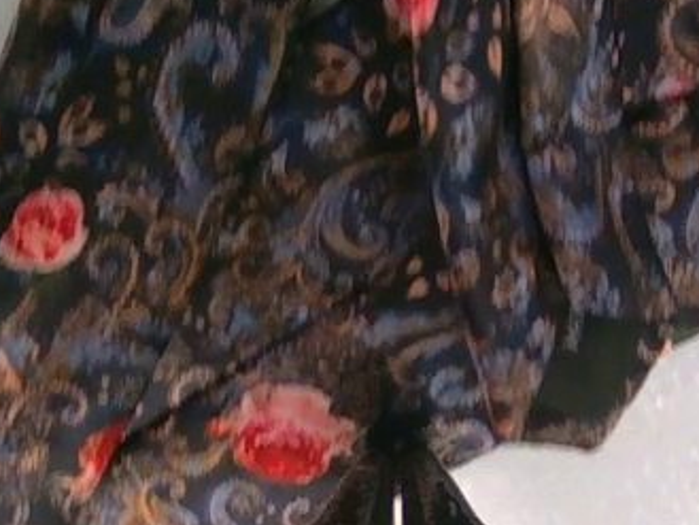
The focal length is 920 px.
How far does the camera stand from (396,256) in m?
0.13

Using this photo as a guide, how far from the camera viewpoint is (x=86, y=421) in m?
0.13

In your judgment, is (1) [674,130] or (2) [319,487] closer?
(1) [674,130]

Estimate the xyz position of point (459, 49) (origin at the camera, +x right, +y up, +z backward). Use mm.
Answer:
(13, 24, -107)

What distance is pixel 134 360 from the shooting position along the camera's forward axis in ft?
0.42

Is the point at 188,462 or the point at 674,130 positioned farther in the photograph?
the point at 188,462

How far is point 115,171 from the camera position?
0.383 ft

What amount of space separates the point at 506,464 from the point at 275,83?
75 millimetres

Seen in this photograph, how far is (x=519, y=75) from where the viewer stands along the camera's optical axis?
0.360 ft

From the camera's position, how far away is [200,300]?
0.13 m

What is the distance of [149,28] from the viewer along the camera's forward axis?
0.11 meters

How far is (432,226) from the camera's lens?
0.13m

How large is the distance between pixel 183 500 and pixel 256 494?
0.01m

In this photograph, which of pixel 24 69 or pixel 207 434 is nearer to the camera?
pixel 24 69

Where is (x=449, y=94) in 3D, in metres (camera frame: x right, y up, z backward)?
(0.012, 0.019, -0.108)

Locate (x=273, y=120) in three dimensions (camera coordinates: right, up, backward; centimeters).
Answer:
(-1.0, 1.8, -11.9)

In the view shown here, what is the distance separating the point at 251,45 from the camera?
4.47 inches

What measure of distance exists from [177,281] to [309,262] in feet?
0.06

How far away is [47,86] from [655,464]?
4.40 inches
